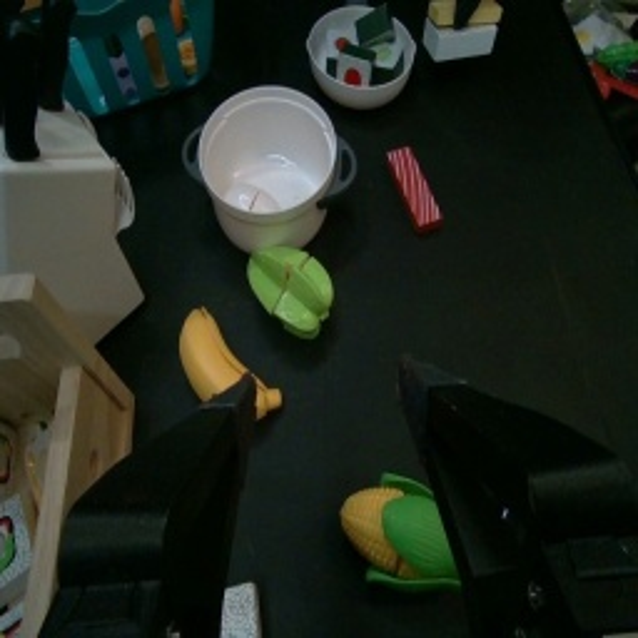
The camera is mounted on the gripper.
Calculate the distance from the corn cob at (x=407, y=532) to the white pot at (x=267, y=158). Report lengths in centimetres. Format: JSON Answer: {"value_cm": 29.5}
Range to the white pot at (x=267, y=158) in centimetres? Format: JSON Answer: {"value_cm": 40.0}
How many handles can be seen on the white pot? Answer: Two handles
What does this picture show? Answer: A gripper's two black jaws reach over a dark table with toy food, a white pot, a bowl and some containers.
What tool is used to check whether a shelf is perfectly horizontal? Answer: A spirit level
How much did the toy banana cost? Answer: I can't tell the banana's price from the photo.
